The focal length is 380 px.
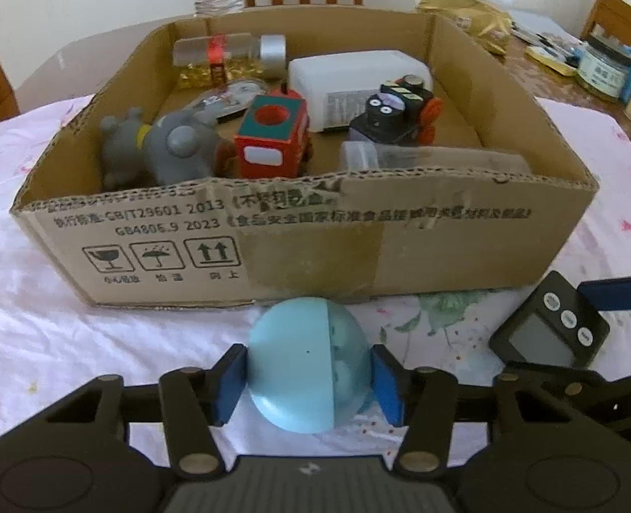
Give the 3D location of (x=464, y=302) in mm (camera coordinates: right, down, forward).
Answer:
(77, 24, 183)

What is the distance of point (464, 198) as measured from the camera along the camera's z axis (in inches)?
5.04

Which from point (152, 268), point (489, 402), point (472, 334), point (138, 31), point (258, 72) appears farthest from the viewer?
point (138, 31)

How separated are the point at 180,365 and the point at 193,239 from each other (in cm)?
6.3

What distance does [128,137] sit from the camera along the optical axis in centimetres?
18.1

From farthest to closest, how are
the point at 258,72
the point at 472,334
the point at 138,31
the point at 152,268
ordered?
the point at 138,31 > the point at 258,72 > the point at 472,334 > the point at 152,268

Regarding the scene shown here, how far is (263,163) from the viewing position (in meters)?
0.17

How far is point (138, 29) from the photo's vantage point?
481 mm

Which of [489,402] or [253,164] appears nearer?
[489,402]

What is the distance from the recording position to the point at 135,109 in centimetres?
19.3

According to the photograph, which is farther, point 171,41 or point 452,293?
point 171,41

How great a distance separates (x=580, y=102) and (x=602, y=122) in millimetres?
48

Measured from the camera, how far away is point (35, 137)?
0.28 meters

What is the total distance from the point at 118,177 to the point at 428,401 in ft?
0.64

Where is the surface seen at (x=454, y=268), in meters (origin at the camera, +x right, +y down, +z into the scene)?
(0.063, 0.005, 0.162)

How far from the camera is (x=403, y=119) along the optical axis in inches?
7.20

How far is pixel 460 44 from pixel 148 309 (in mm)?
291

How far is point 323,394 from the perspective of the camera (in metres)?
0.13

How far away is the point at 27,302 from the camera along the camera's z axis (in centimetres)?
17.4

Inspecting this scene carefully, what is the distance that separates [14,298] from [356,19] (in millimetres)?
341

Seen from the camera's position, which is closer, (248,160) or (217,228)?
(217,228)

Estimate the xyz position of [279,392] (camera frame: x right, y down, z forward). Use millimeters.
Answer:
(-13, 51, 133)

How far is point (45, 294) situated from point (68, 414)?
5.72 inches
